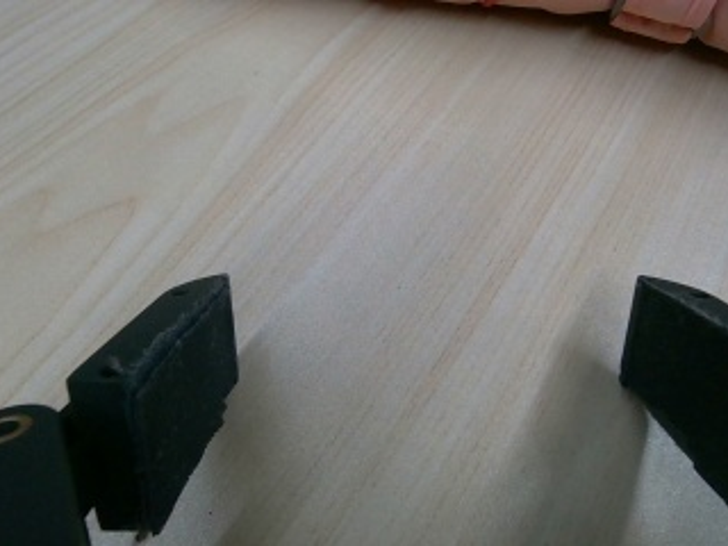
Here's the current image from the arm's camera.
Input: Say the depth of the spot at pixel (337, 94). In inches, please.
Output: The spot at pixel (337, 94) sits about 5.6 in away.
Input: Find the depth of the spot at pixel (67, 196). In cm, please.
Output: Its depth is about 12.7 cm.
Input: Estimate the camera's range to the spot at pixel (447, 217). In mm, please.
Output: Roughly 120 mm.
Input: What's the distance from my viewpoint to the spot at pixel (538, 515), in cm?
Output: That's 8.9 cm.
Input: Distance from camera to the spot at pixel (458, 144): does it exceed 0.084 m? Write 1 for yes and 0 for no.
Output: 1
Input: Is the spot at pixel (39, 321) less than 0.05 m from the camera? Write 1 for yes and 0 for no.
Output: 0
